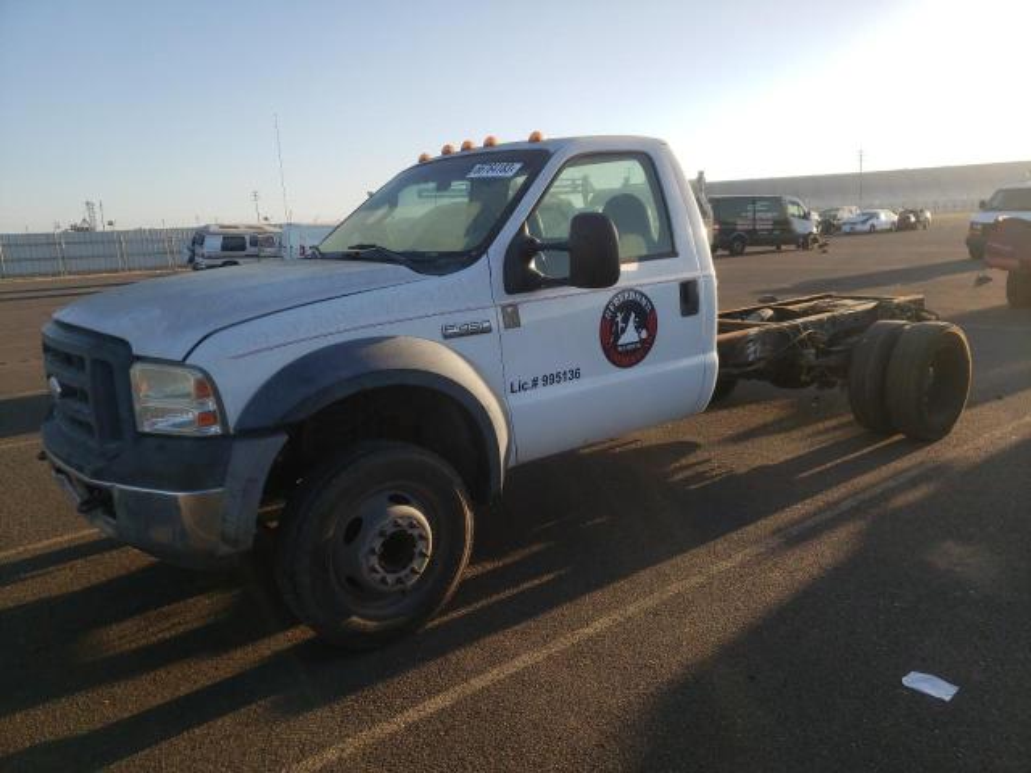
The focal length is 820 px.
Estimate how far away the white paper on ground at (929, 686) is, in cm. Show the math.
Edge pixels: (903, 675), (955, 696)
Real size ≈ 20.2 cm
Size in the image = √((955 − 903)² + (696 − 675)²) = 56 px
Depth = focal length × real size ÷ size in the image = 820 × 20.2 ÷ 56 = 295.8 cm
